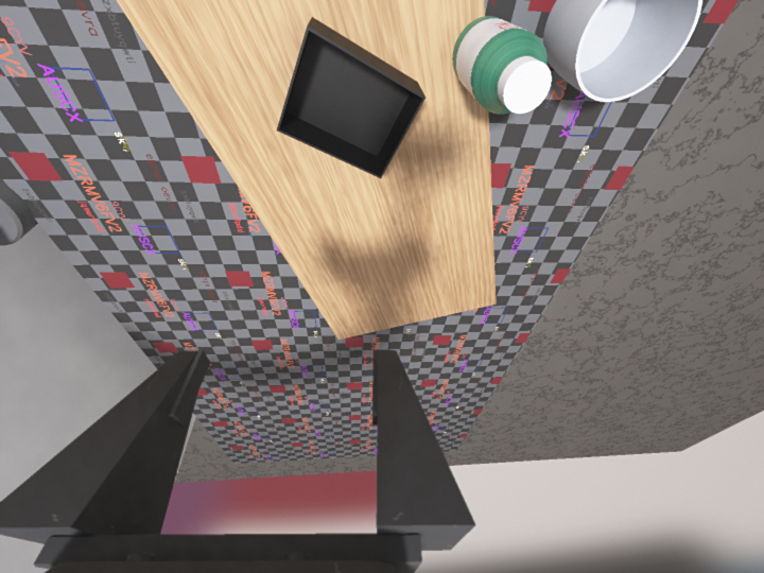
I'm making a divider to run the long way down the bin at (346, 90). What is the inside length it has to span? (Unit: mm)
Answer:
96mm
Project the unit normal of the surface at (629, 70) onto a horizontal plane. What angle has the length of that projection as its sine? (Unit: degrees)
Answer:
88°
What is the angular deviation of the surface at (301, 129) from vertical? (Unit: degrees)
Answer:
0°
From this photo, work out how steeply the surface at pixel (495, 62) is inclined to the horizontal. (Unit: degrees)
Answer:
58°
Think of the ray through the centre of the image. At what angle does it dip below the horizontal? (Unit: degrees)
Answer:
44°
